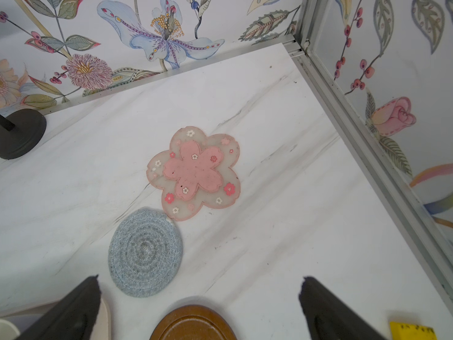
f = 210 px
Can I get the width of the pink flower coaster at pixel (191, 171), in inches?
about 5.6 in
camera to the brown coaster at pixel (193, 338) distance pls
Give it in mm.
about 228 mm
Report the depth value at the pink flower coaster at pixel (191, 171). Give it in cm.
about 32.5 cm
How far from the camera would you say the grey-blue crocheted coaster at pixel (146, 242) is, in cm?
about 28.7 cm
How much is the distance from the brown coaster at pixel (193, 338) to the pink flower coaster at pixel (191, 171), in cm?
about 20.0 cm
